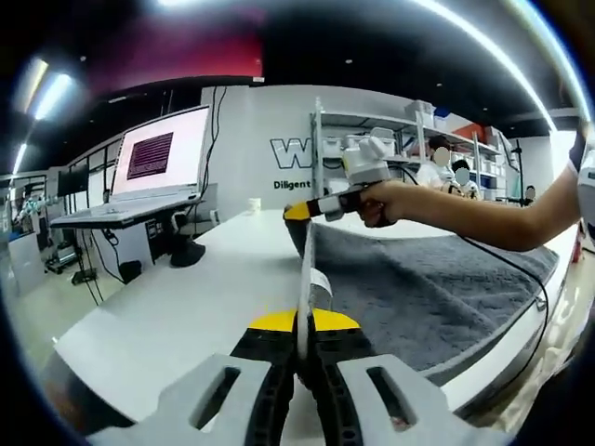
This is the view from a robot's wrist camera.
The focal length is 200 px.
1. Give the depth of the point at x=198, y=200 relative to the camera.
39 centimetres
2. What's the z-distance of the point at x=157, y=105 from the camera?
238 centimetres
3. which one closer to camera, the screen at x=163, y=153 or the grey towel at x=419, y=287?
the grey towel
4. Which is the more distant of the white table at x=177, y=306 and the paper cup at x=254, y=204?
the paper cup
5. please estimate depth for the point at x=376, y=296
21 centimetres
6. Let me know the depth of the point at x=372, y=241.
45 centimetres
